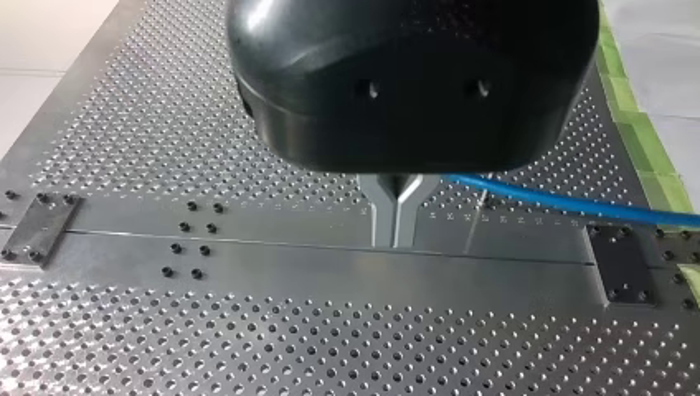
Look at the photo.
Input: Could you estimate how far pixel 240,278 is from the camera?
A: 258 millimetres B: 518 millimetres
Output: B
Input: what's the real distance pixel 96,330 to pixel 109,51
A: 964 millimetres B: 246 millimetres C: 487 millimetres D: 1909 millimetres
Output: C
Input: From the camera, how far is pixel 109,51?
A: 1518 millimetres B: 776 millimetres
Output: B
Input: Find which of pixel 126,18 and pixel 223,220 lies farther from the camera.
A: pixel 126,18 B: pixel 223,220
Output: A
